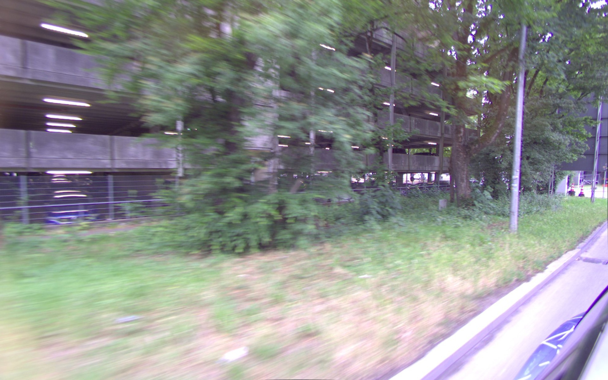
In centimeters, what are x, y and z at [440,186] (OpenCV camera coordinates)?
(1142, 1, 2548)

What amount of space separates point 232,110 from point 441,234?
18.4 ft

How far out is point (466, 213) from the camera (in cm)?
1110

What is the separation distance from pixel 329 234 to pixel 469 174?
9.10 m

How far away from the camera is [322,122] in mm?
6262

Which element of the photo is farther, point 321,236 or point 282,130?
point 321,236

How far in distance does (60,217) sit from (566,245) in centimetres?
1503

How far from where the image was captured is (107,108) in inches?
622

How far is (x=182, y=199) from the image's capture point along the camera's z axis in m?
5.73

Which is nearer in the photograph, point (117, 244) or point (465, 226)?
point (117, 244)

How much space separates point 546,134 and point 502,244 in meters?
9.27

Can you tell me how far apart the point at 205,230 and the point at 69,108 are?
47.7ft

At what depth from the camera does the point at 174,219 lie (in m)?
6.21

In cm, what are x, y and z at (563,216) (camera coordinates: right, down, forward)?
(813, 88, 971)

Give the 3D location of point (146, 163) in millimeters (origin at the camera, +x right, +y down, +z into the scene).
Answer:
(-6190, -898, 12708)

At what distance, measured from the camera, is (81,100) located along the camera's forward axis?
14068 millimetres

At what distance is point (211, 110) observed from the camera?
6436mm

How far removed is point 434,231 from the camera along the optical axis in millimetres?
7886

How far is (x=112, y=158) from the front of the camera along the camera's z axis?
1211 centimetres

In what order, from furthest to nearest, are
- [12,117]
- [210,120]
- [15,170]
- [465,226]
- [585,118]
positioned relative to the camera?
[12,117] > [585,118] > [15,170] > [465,226] > [210,120]

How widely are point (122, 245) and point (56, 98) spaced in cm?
881

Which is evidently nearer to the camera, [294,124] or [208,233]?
[294,124]

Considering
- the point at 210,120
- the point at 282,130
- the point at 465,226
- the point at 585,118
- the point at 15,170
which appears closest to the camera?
the point at 282,130
